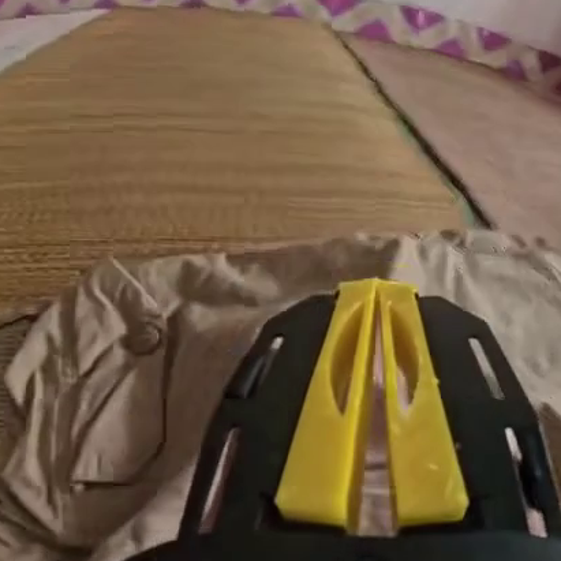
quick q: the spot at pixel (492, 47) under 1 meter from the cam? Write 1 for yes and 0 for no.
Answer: 0
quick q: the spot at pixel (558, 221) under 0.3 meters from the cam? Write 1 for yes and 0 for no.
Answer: 0
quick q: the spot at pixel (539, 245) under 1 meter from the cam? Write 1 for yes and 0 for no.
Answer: 1
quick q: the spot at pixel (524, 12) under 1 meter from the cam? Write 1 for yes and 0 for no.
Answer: 0
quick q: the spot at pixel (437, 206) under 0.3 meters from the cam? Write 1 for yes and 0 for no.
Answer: 0
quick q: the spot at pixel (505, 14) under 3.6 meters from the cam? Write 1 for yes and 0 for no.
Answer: 1
